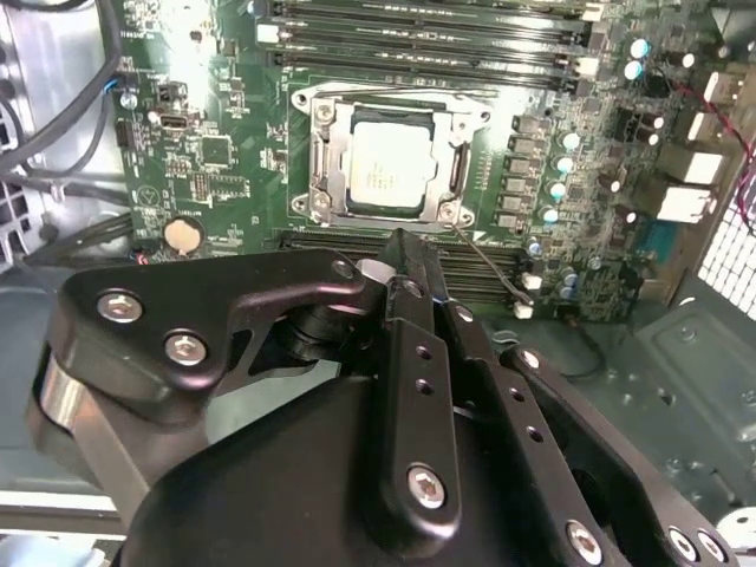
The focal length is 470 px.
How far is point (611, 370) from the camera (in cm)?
25.8
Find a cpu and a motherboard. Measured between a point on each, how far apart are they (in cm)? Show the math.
Cpu: at (384, 169), depth ≈ 24.7 cm
Motherboard: at (226, 155), depth ≈ 25.2 cm
Gap across the image ≈ 8.6 cm
Depth gap = 25.2 - 24.7 = 0.5 cm
Total distance = sqrt(gap across the image^2 + depth gap^2) = sqrt(8.6^2 + 0.5^2) = 8.6 cm
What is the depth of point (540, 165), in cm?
25.4
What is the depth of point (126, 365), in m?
0.064
